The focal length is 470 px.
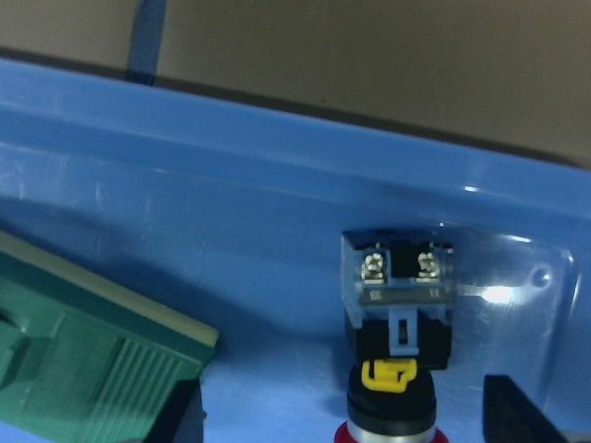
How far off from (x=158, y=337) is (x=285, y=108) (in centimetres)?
9.0

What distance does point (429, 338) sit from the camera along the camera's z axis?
0.500ft

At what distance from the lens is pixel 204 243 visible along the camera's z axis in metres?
0.170

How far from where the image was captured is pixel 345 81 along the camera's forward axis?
0.161 m

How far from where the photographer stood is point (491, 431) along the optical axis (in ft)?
0.438

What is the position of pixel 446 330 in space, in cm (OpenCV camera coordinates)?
(5.0, 3.6, 15.3)

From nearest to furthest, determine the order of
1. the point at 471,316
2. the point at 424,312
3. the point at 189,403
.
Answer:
the point at 189,403, the point at 424,312, the point at 471,316

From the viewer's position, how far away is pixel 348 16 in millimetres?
156

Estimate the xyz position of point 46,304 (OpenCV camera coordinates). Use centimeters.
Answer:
(-8.0, 2.6, 15.1)

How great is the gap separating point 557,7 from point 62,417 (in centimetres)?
21.9

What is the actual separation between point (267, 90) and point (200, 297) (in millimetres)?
79

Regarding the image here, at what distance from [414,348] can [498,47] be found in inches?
4.18

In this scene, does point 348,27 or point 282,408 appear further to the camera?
point 282,408

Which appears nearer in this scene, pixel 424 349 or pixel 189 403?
pixel 189 403

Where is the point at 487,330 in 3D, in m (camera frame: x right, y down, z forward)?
(0.072, 0.041, 0.173)

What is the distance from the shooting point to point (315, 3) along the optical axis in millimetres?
155

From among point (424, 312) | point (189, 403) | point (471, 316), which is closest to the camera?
point (189, 403)

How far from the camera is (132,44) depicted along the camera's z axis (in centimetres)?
15.9

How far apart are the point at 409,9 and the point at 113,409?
0.554 ft

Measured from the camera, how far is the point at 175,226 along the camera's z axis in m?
0.169

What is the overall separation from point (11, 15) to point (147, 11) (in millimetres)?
46

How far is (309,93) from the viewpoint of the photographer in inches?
6.38

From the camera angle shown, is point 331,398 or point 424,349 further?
point 331,398
